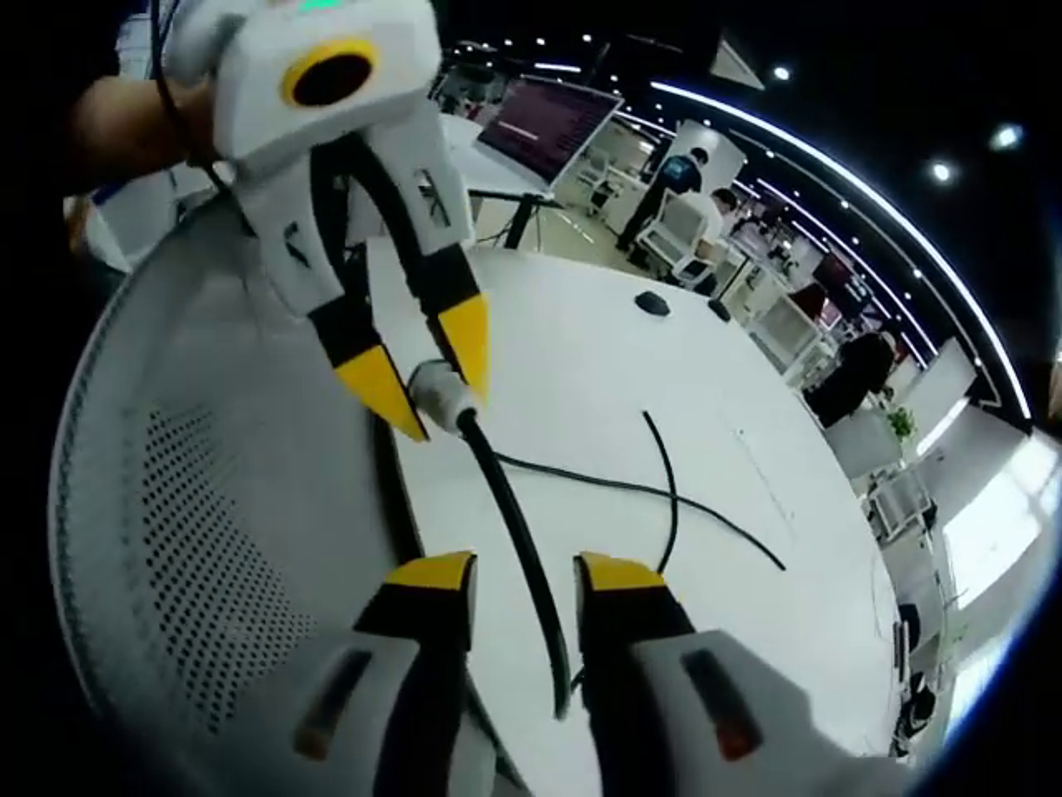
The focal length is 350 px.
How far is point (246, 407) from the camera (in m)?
0.26
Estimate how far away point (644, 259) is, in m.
3.30
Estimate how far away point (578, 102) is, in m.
0.49
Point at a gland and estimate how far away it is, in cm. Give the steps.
Location: (438, 391)
Opposite edges: (428, 416), (460, 376)
Size in the image = sqrt((460 - 428)^2 + (416 - 376)^2) = 51 px
Real size ≈ 1.9 cm
Distance = focal length * real size / size in the image = 350 * 1.9 / 51 = 13.0 cm
